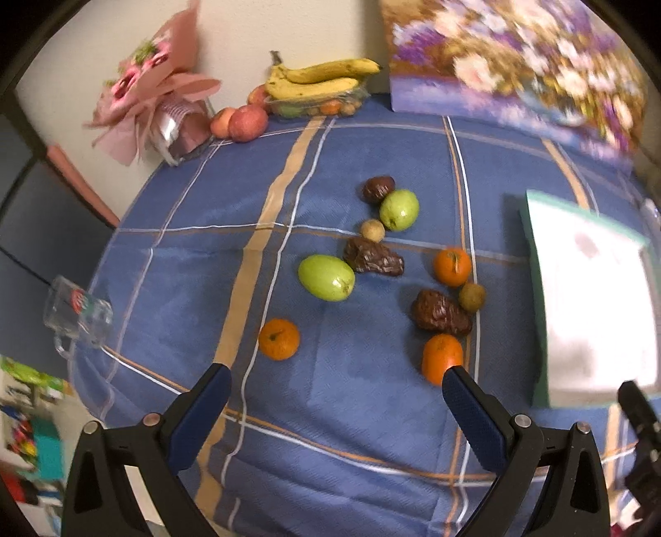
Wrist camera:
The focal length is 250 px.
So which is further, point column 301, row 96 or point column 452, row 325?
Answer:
Point column 301, row 96
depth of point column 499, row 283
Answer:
8.4 inches
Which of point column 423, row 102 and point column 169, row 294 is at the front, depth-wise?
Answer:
Point column 169, row 294
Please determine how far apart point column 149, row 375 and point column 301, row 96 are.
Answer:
18.7 inches
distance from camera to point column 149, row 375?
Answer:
9.5 inches
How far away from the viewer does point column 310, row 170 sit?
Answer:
12.4 inches
